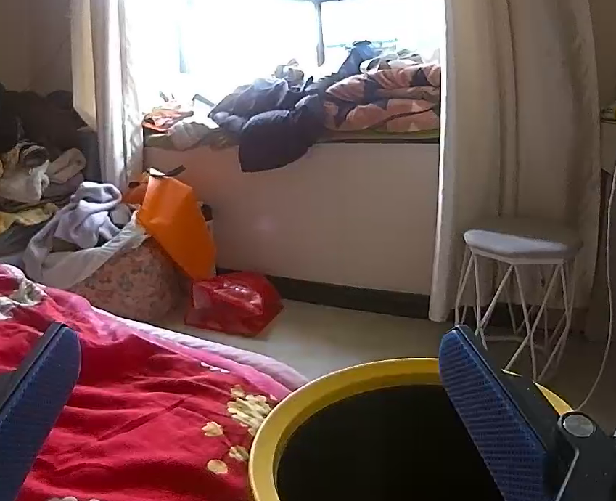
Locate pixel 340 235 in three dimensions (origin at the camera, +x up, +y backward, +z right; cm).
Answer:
(5.6, -170.7, 12.5)

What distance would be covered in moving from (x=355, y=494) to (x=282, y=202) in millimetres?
1419

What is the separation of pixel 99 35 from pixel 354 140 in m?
1.290

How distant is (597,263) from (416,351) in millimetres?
680

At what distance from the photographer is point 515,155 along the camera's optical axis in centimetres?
126.6

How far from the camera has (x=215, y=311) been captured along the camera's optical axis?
1650 mm

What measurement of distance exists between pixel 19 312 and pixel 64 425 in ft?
0.940

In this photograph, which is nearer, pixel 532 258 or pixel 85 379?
pixel 85 379

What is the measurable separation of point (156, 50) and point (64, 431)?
222.7 cm

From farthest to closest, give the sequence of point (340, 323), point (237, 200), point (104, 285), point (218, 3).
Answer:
point (218, 3) → point (237, 200) → point (340, 323) → point (104, 285)

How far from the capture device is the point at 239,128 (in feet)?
5.726

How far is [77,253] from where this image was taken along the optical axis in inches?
57.62

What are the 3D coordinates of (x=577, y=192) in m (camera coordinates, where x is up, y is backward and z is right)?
(0.157, -1.208, 0.851)

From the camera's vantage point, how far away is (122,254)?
4.968 ft

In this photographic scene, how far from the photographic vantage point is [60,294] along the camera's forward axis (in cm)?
60.5

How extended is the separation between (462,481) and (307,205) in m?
1.398

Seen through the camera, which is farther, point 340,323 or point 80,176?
point 80,176

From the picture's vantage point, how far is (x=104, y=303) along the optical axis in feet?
4.975

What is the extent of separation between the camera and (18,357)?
0.433m

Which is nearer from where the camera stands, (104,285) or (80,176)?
(104,285)

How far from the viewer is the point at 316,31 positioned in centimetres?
220.7

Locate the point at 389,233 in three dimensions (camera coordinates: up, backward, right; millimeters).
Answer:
(60, -1620, 299)

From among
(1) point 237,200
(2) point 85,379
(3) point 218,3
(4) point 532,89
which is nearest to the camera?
(2) point 85,379
